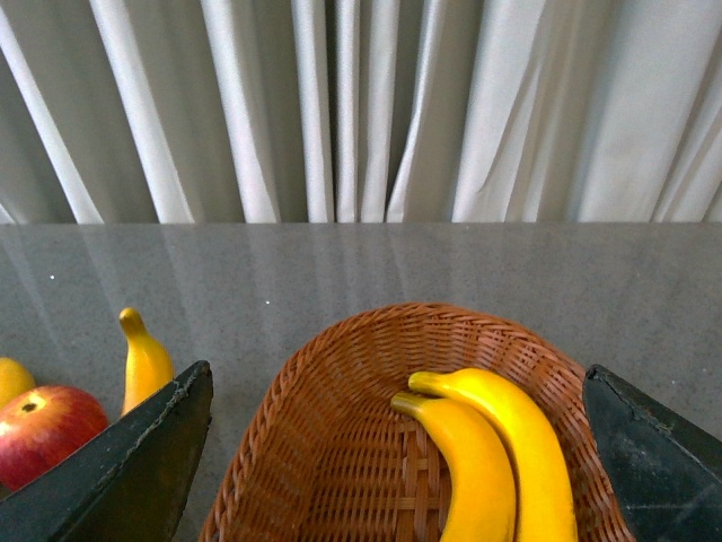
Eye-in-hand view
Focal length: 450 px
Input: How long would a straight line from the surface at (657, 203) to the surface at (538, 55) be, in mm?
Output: 301 mm
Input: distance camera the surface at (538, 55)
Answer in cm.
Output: 52.0 cm
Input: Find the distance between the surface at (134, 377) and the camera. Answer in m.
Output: 0.343 m
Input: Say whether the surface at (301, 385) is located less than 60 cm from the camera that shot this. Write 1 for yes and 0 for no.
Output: 1
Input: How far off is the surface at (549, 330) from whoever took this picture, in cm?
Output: 47.0 cm
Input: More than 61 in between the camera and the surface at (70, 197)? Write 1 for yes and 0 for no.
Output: 0
